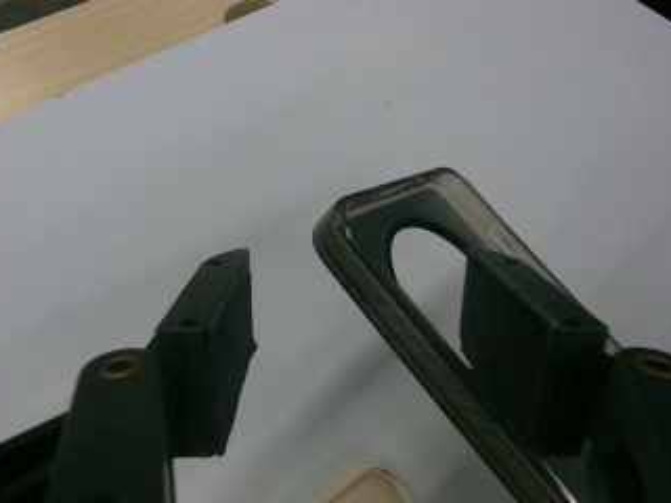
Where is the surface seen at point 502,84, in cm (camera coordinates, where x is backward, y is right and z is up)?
(-30.4, 11.0, 11.0)

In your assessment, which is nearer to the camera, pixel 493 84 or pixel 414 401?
pixel 414 401

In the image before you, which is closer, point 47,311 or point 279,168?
point 47,311

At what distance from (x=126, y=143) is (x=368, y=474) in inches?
8.14

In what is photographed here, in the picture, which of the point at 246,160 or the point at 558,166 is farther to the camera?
the point at 558,166

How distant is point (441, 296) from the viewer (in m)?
0.228

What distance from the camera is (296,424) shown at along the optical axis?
7.52 inches

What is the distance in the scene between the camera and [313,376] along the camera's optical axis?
0.202 m

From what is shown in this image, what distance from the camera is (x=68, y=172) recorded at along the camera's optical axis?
0.233m

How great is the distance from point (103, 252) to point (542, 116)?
27.1 centimetres

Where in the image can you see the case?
(401, 304)

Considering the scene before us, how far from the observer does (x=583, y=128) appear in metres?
0.294

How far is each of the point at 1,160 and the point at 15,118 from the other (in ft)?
0.096

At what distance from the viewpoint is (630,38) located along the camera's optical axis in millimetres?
343

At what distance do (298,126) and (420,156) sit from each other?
0.240 feet

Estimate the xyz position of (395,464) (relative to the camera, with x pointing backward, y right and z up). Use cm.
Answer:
(-18.9, 2.5, -8.9)

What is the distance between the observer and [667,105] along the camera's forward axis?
313 millimetres

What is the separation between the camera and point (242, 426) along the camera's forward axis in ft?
0.616
